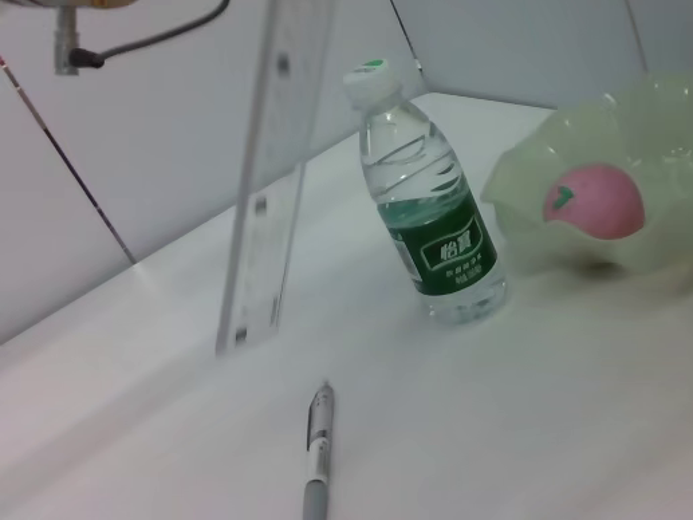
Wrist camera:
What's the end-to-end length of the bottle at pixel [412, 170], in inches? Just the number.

7.1

